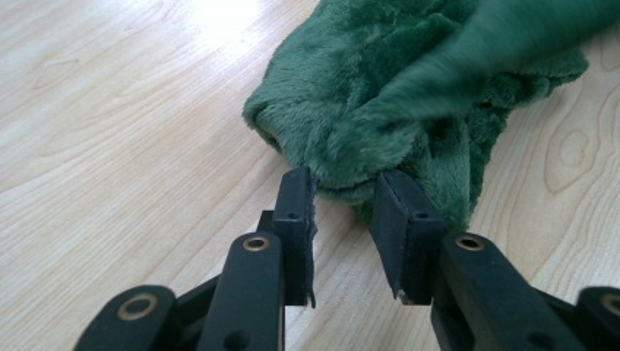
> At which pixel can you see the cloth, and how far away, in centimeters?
[410, 94], 12.2 cm
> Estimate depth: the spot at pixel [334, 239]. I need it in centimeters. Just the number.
14.8
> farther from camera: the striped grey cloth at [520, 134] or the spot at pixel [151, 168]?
Not in view
